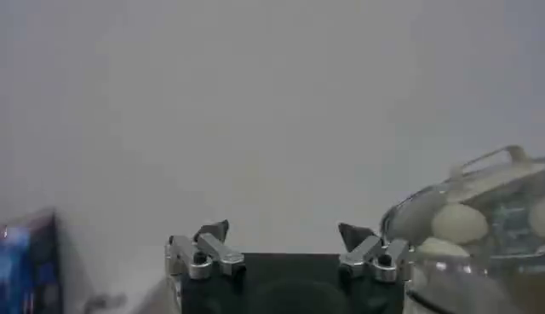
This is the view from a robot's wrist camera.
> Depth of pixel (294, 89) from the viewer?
roughly 54.5 cm
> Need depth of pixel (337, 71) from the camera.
roughly 54.3 cm
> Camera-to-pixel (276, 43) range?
roughly 53.9 cm
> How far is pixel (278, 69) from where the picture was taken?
roughly 54.2 cm
